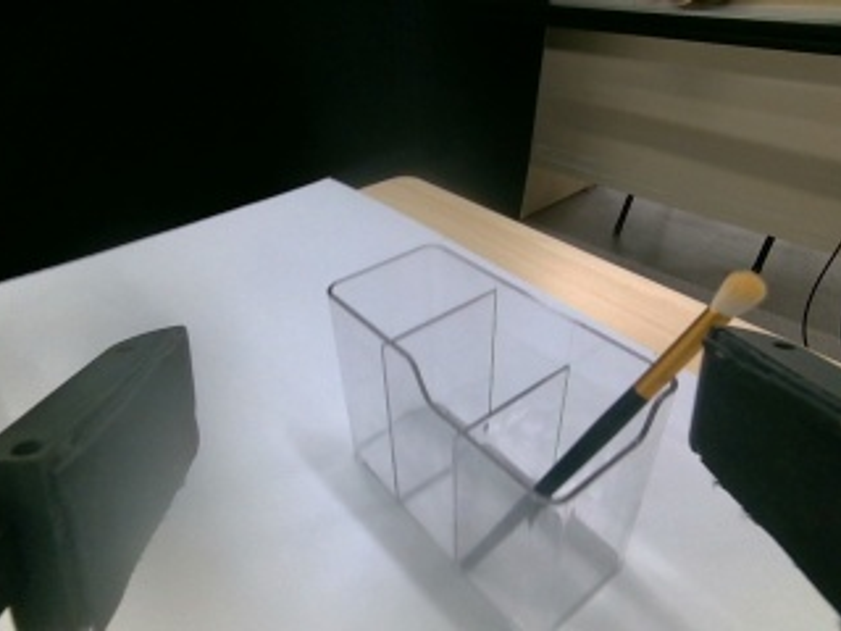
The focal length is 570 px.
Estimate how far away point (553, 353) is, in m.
0.23
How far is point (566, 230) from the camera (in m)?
1.89
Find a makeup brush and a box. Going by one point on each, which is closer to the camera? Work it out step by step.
Makeup brush: pixel (739, 295), depth ~ 16.4 cm
Box: pixel (484, 377), depth ~ 26.3 cm
Compare the depths: 16.4 < 26.3
Answer: makeup brush
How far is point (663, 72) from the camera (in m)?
1.31
